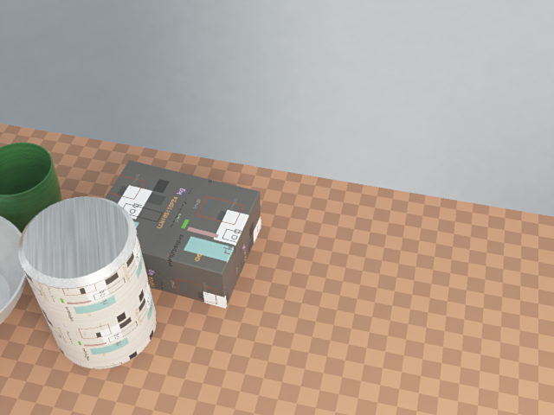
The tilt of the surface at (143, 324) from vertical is 0°.
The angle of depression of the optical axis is 49°.
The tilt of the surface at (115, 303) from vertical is 0°.
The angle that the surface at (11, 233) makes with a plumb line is 20°.
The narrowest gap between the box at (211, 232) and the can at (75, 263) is 0.2 inches.
